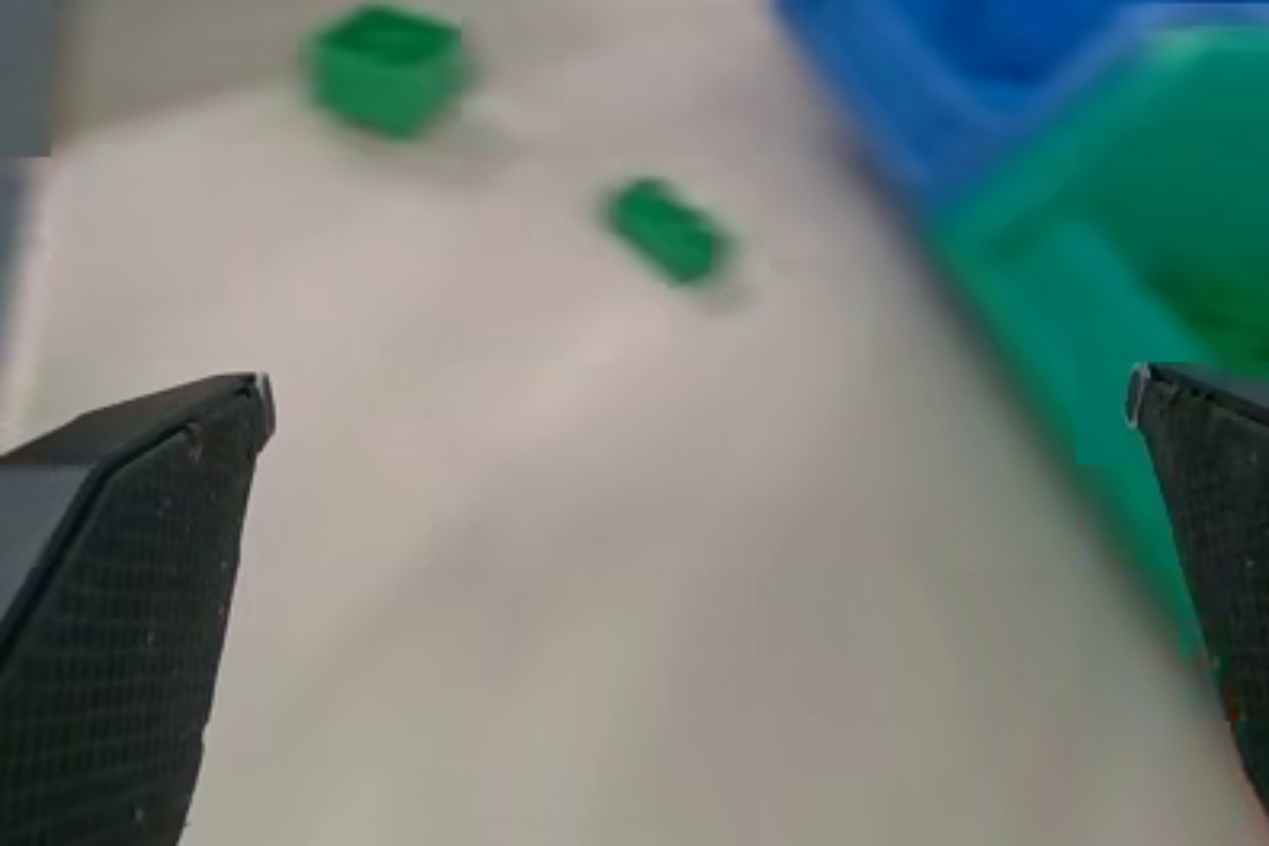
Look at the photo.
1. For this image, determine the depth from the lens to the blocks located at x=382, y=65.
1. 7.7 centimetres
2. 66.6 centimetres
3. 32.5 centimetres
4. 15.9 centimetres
3. 32.5 centimetres
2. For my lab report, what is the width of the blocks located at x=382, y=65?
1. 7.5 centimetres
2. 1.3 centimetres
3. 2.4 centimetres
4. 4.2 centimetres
4. 4.2 centimetres
